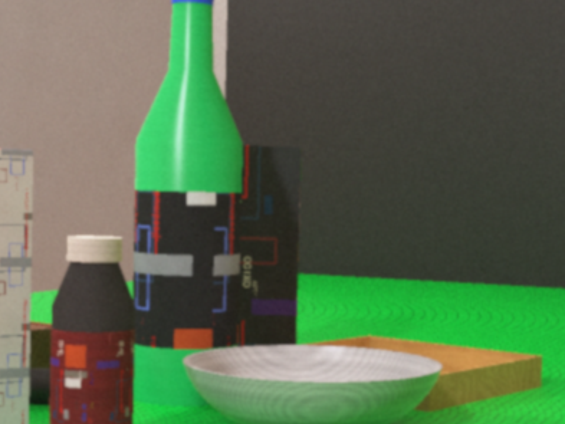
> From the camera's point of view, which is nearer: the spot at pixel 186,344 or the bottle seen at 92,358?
the bottle seen at 92,358
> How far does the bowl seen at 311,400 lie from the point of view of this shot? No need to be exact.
around 0.75 meters
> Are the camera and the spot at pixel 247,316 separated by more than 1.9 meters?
no
